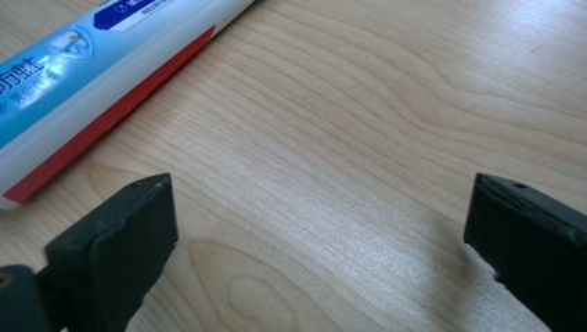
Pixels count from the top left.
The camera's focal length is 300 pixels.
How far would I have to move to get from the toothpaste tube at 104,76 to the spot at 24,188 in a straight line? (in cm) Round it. Approx. 5 cm.
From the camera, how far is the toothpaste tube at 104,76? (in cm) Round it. Approx. 11 cm.
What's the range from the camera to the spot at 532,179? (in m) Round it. Approx. 0.11 m.
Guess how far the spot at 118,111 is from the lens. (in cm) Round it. Approx. 12 cm.
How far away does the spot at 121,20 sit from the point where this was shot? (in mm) Approx. 119 mm.
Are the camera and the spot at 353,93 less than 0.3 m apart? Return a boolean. True
